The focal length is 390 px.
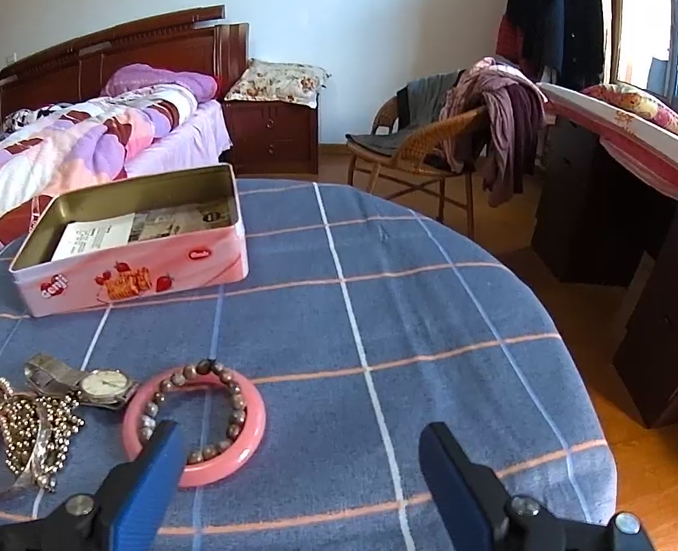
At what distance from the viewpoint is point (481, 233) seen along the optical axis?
168.3 cm

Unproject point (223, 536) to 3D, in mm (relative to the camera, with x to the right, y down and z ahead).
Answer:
(-46, 108, 131)

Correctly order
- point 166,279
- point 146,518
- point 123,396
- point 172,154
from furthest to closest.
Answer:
point 172,154
point 166,279
point 123,396
point 146,518

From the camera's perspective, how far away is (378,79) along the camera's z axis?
88.60 inches

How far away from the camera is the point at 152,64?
1.89 m

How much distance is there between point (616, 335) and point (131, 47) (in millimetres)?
2845

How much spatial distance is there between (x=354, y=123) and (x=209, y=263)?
7.730 feet

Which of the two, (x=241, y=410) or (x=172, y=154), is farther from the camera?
(x=172, y=154)

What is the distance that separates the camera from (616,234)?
1.29 m

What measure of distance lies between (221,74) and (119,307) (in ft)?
6.99

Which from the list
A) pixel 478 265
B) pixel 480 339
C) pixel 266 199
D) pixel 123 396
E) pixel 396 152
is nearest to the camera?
pixel 123 396

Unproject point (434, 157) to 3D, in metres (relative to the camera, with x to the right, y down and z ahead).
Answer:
(0.314, -0.386, 1.199)

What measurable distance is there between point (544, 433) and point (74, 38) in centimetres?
304.8

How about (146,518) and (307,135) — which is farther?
(307,135)

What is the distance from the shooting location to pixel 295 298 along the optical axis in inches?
10.74

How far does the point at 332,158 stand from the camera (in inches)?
95.61

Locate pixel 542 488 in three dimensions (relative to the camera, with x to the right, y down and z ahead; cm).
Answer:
(9.9, 9.4, 14.3)

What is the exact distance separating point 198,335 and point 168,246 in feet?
0.23

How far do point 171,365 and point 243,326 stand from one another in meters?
0.05

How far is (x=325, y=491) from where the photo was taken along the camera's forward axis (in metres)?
0.15

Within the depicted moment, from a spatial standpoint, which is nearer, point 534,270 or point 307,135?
point 534,270

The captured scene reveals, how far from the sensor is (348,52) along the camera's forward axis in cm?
214.1

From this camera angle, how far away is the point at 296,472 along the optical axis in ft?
0.53
